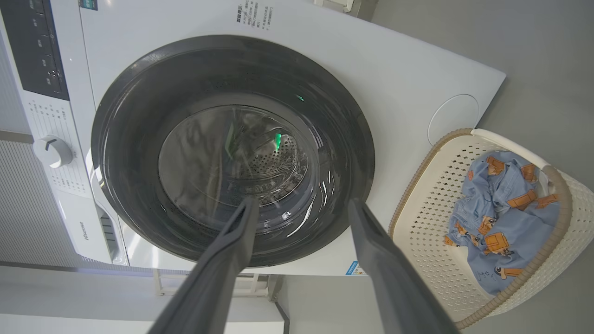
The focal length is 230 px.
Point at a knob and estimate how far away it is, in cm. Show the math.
Position in the image: (52, 150)
Edge pixels: (47, 135), (57, 167)
Size in the image = sqrt((57 - 47)^2 + (167 - 135)^2) = 34 px
Actual size: about 5.3 cm
Depth = focal length * actual size / size in the image = 230 * 5.3 / 34 = 35.9 cm
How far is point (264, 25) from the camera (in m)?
0.30
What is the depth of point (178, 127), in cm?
35.8
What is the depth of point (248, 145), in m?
0.44
